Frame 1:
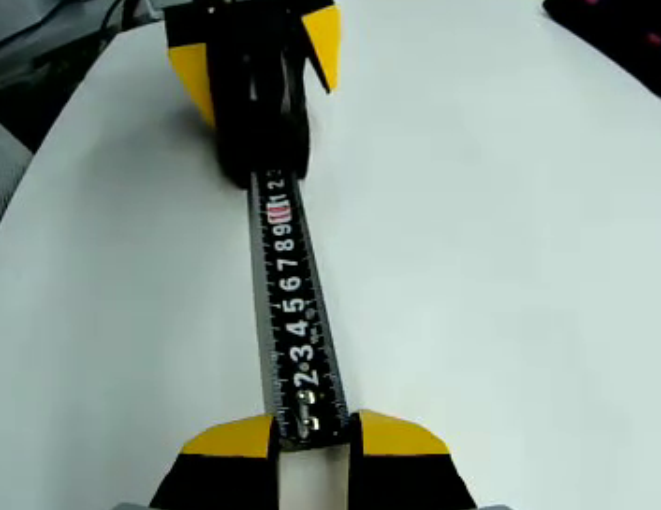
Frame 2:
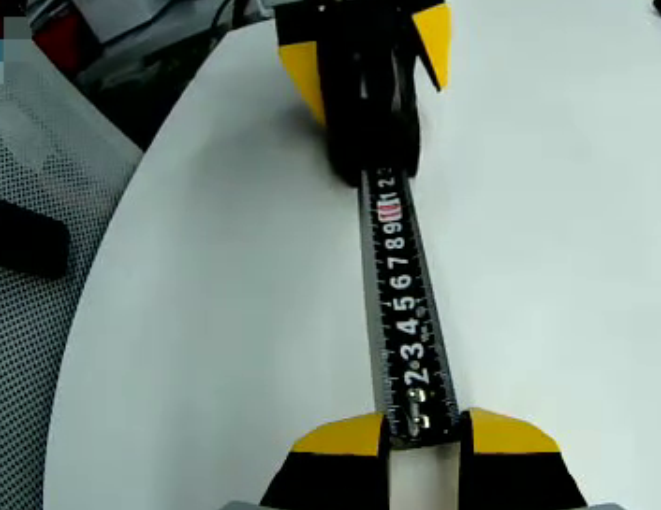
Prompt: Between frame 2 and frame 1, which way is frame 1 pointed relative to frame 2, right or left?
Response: right

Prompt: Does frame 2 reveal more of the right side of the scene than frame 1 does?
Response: no

